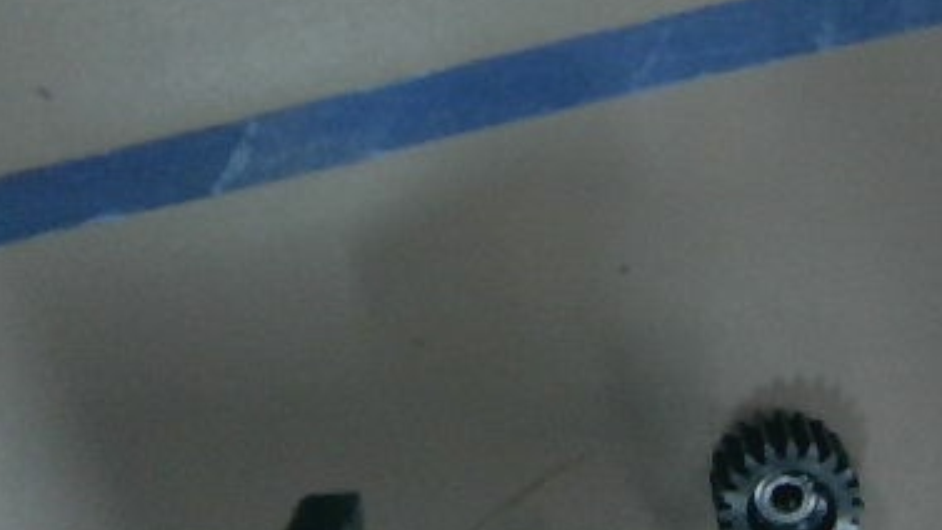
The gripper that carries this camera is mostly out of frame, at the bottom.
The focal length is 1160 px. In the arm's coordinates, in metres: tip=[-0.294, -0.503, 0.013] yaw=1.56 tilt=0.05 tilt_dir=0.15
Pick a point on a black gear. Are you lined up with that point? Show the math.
Black gear: pixel (788, 501)
Where the gripper would land: (671, 455)
Gap right in the picture ≈ 0.018 m
Gap up in the picture ≈ -0.007 m
Picture right, in the arm's axes = (cos(yaw), sin(yaw)) = (cos(1.56), sin(1.56)) = (0.011, 1.000)
Picture up, in the arm's axes = (-sin(yaw), cos(yaw)) = (-1.000, 0.011)
Move = gap right · picture right + gap up · picture up = 0.018 · (0.011, 1.000) + (-0.007) · (-1.000, 0.011) = (0.007, 0.018) m
New position = tip + move = (-0.294, -0.503) + (0.007, 0.018) = (-0.287, -0.485) m
Distance to move = √(0.007² + 0.018²) = 0.019 m
Lined up (within 0.02 m)? 0.019 < 0.02, so yes
